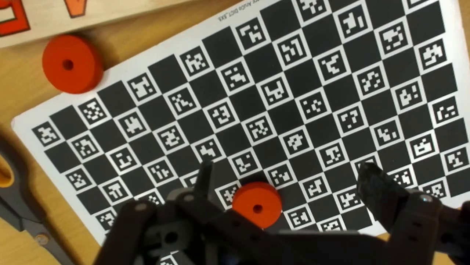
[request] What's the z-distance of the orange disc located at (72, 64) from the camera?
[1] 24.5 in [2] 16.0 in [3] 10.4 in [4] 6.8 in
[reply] [4]
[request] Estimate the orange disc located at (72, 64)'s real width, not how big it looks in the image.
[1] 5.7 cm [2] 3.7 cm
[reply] [2]
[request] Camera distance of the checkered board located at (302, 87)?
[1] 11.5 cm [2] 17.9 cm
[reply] [2]
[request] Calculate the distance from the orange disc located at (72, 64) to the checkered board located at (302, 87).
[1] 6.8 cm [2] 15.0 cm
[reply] [2]
